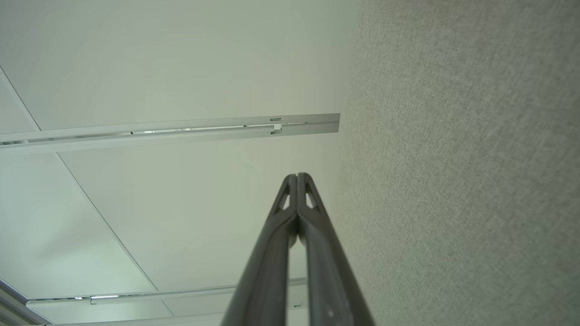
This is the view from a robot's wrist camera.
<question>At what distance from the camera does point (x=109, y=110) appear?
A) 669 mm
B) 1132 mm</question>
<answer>A</answer>
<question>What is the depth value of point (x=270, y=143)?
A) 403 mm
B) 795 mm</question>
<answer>B</answer>
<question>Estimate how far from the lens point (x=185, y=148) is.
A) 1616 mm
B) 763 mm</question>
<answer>B</answer>
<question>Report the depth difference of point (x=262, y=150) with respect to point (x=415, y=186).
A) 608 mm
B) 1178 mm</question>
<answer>A</answer>
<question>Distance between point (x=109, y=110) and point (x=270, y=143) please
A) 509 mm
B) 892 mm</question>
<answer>A</answer>
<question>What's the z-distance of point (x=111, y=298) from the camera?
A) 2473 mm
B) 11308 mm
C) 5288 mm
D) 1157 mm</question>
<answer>D</answer>
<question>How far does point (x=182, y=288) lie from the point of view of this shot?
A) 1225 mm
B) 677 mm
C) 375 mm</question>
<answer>A</answer>
